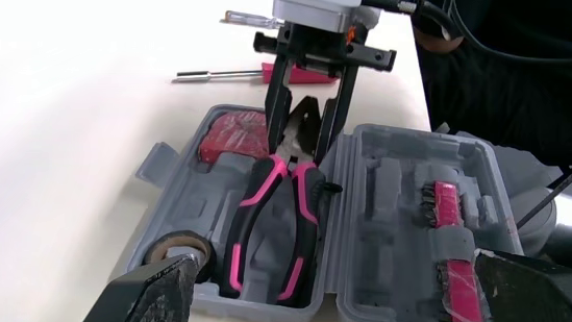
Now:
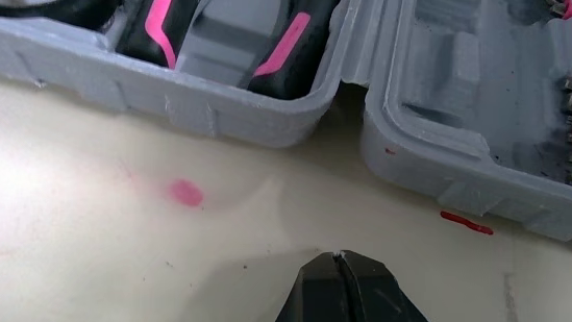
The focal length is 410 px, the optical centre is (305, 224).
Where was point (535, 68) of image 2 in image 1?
[424, 257]
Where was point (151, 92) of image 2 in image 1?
[241, 310]
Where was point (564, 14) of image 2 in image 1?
[435, 225]
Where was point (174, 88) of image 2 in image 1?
[253, 309]
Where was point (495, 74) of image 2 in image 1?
[404, 262]
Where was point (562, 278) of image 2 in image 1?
out of view
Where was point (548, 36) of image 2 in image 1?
[428, 239]
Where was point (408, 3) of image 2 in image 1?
[351, 244]
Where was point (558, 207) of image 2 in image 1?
out of view
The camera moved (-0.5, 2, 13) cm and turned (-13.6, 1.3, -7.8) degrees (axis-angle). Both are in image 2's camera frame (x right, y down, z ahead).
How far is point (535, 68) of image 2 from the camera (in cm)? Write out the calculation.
Match in image 1: (424, 257)
Lens distortion: small
Without the rotation = (424, 257) rotated by (13.6, -1.3, 7.8) degrees = (416, 175)
Shift in x = 416 - 535 = -119 px
Pixels from centre = 416 - 305 = 111 px
Depth = (focal length · move right - pixels from centre · move ahead) / shift = (410 · (-0.5) - 111 · 13) / (-119) = (-205 - 1443) / (-119) = -1648 / (-119) = 13.8 cm
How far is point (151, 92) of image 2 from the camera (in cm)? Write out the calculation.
Match in image 1: (241, 310)
Lens distortion: small
Without the rotation = (241, 310) rotated by (13.6, -1.3, 7.8) degrees = (228, 202)
Shift in y = 202 - 92 = 110 px
Pixels from centre = 202 - 224 = -22 px
Depth = (focal length · move down - pixels from centre · move ahead) / shift = (410 · 2 - (-22) · 13) / 110 = (820 - (-286)) / 110 = 1106 / 110 = 10.1 cm
